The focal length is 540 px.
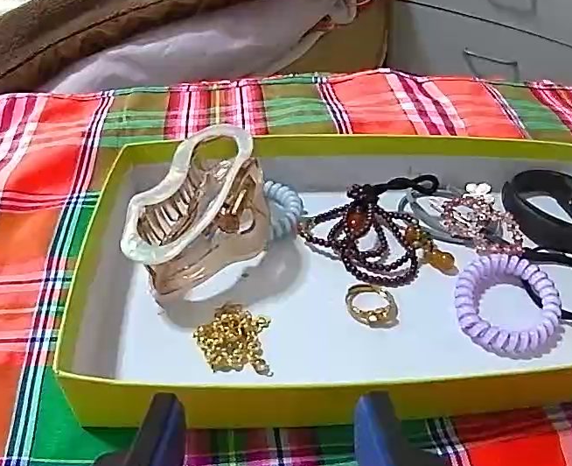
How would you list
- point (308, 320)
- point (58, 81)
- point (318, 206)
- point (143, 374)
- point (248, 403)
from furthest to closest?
point (58, 81), point (318, 206), point (308, 320), point (143, 374), point (248, 403)

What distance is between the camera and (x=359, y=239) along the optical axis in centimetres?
26.5

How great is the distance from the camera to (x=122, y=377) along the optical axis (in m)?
0.202

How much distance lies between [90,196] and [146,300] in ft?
0.307

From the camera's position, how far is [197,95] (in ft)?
1.260

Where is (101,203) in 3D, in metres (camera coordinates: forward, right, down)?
(0.239, -0.085, -0.014)

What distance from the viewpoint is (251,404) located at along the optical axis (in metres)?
0.172

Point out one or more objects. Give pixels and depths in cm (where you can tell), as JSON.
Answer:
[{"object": "gold chain", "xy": [233, 336]}, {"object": "yellow-green tray", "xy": [290, 405], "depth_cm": 17.4}, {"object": "grey nightstand", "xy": [504, 3], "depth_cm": 81.2}, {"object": "black band", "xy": [556, 211]}, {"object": "purple spiral hair tie", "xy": [508, 303]}, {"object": "gold ring", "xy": [370, 303]}]

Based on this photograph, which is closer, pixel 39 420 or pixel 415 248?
pixel 39 420

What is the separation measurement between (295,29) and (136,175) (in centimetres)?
51.1

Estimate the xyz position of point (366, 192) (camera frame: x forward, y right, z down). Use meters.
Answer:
(0.275, 0.042, -0.021)

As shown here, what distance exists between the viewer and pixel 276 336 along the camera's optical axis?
0.719 feet

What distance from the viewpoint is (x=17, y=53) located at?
47.9 cm

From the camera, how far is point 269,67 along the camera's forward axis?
2.332 feet

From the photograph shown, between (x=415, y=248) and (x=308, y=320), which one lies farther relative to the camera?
(x=415, y=248)

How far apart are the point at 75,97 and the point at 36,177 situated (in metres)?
0.104

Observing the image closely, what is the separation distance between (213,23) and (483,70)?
532 mm

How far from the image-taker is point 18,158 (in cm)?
31.6
